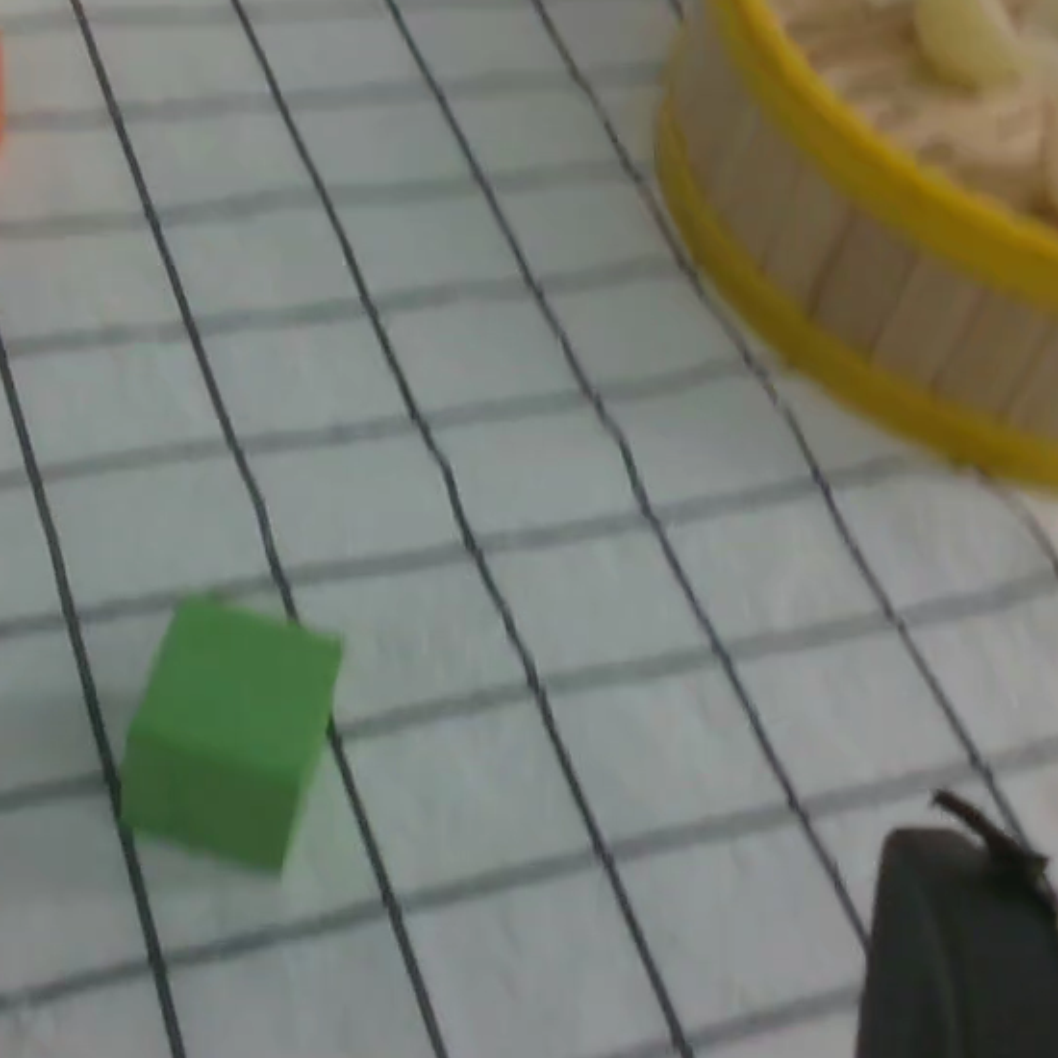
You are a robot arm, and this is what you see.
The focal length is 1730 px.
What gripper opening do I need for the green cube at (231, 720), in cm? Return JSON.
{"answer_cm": 3.7}
